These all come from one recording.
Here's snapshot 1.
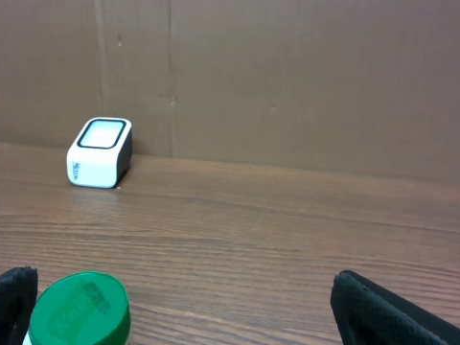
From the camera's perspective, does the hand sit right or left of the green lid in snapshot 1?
Right.
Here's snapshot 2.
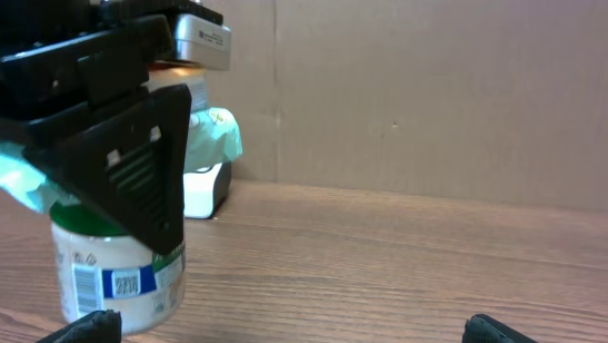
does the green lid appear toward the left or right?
Left.
